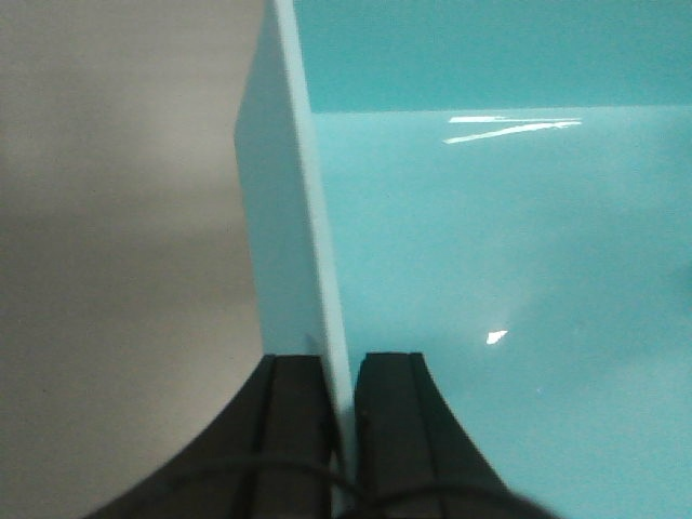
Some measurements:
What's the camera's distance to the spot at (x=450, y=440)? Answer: 7.7 centimetres.
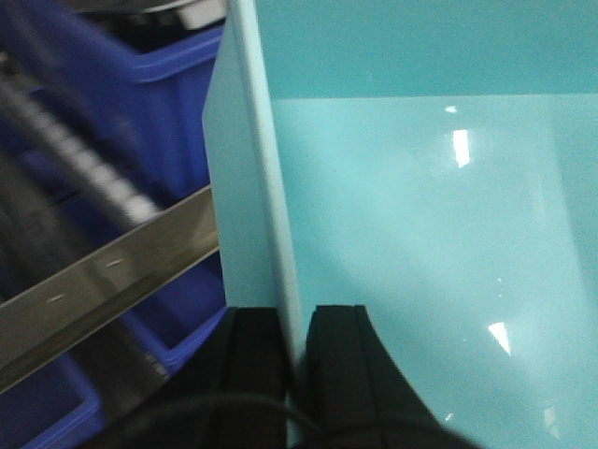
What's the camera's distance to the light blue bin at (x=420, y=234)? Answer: 22.7 centimetres.
